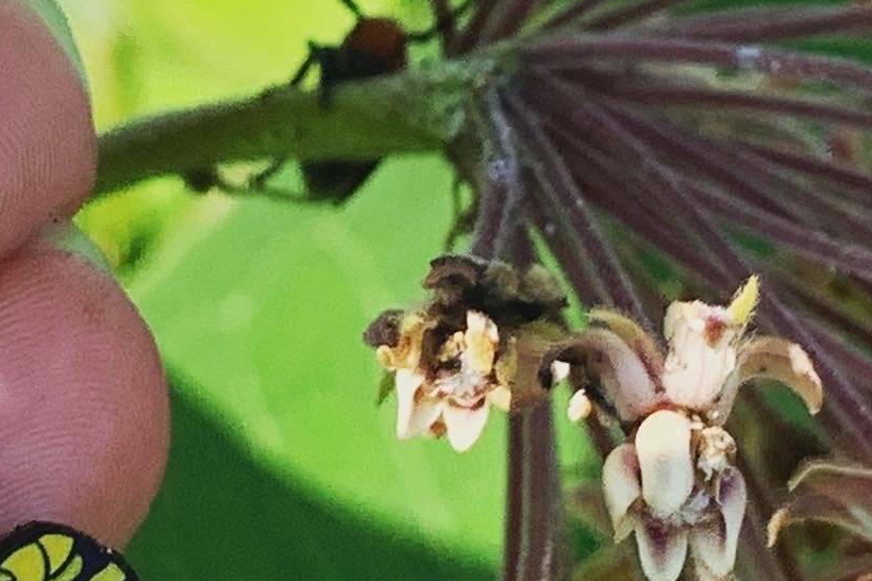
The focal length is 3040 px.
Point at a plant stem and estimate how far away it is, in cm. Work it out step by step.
Position in the image: (302, 126)
Opposite edges: (100, 159), (504, 61)
Size in the image = √((504 − 100)² + (159 − 61)²) = 416 px
True size ≈ 2.3 cm
Distance = focal length × true size / size in the image = 3040 × 2.3 / 416 = 16.8 cm
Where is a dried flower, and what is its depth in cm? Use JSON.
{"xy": [681, 426], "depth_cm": 13.9}
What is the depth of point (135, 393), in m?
0.17
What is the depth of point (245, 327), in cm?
21.6
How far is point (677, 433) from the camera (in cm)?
13.9
